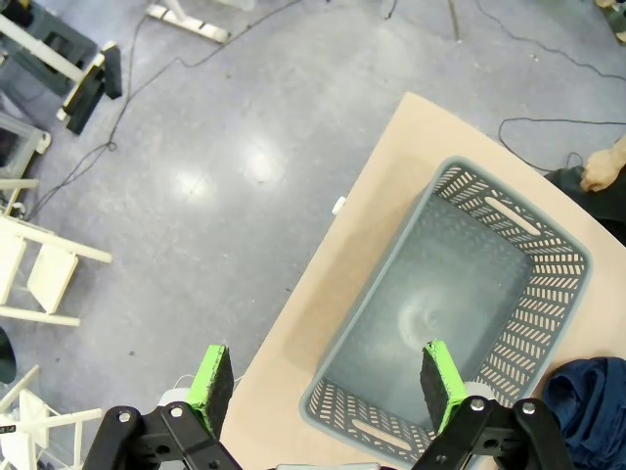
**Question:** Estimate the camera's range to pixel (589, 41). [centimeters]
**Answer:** Approximately 129.1 centimeters.

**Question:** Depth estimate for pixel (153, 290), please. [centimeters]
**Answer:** Approximately 132.6 centimeters.

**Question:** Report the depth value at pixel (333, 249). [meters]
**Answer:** Approximately 0.446 meters.

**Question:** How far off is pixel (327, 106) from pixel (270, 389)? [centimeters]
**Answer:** Approximately 113.6 centimeters.

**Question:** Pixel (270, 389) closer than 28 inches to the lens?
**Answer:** Yes.

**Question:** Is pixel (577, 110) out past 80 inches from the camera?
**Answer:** No.

